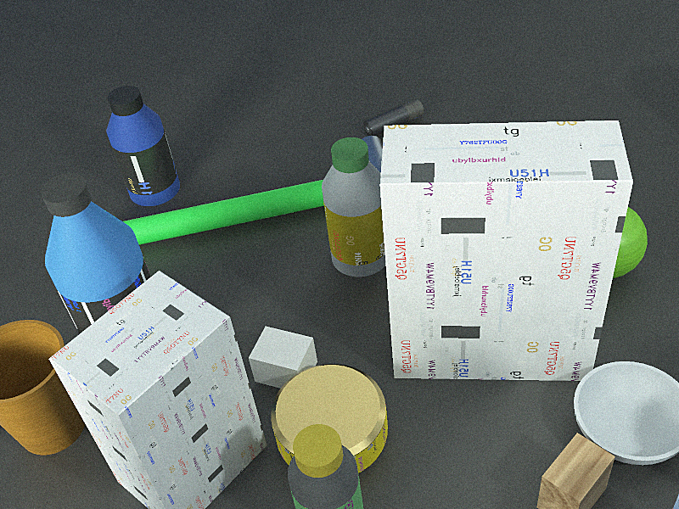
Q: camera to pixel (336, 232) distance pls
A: About 71.9cm.
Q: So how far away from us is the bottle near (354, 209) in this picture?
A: 69.1cm or so.
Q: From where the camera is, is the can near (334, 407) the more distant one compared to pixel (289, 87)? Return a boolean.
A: False
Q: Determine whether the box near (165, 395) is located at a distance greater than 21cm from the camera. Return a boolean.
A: True
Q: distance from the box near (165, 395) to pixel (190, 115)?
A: Looks like 49.8cm.
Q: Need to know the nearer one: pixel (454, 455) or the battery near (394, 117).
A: Pixel (454, 455), it seems.
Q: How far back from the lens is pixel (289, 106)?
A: Roughly 93.7cm.
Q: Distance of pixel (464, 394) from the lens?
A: About 65.5cm from the camera.
